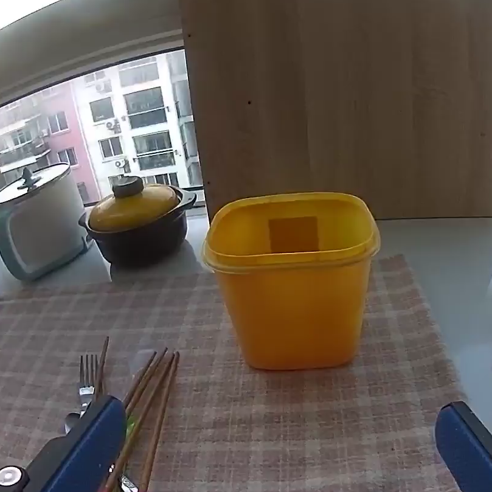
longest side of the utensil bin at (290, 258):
0.17m
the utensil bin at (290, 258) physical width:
0.12m
